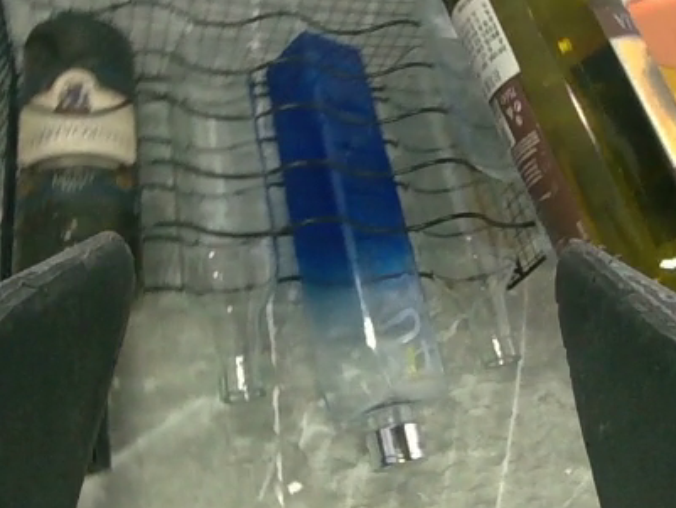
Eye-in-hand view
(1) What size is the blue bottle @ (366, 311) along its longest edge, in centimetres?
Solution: about 30.9 cm
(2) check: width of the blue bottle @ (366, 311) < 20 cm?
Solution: yes
